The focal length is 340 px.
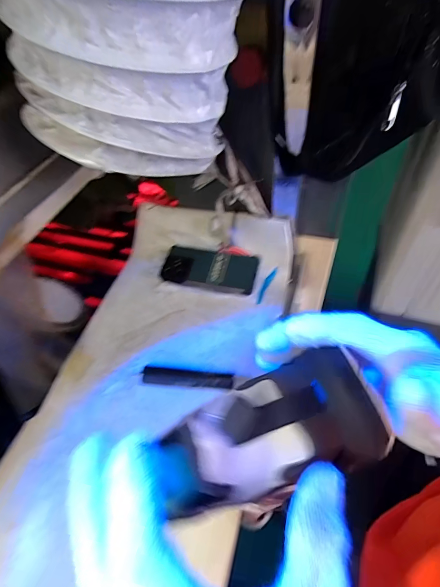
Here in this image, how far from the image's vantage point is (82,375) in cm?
49.2

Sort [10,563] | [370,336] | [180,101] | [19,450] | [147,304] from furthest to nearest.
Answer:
[147,304] > [19,450] > [10,563] > [180,101] > [370,336]

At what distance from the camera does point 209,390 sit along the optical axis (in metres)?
0.463

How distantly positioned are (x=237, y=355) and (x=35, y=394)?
28.7 centimetres

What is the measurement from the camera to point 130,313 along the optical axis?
0.563 m

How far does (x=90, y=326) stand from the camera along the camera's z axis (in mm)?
549

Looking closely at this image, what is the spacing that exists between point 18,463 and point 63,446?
53 mm

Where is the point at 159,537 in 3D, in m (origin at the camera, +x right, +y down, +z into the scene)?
(-0.025, 0.102, 0.142)

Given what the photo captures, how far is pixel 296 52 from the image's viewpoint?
0.399 metres

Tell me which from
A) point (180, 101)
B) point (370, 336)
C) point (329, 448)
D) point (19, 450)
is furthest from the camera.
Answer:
point (19, 450)

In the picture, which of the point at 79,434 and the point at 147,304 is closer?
the point at 79,434

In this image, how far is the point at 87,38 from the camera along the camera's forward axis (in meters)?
0.258

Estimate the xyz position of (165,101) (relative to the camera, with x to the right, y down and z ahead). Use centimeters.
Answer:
(-4.9, -17.1, 30.4)

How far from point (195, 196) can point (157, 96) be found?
12.05 inches

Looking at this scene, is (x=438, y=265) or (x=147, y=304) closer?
(x=147, y=304)

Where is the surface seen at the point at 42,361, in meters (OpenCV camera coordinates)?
(-0.249, 0.095, 0.477)

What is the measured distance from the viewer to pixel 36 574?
13.96 inches

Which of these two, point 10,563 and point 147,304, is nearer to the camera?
point 10,563

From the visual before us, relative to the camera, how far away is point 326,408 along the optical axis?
0.200m

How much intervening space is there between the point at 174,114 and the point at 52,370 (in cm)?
38.2

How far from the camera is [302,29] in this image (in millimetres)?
370

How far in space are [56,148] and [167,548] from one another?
13.31 inches

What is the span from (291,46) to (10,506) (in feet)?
2.029
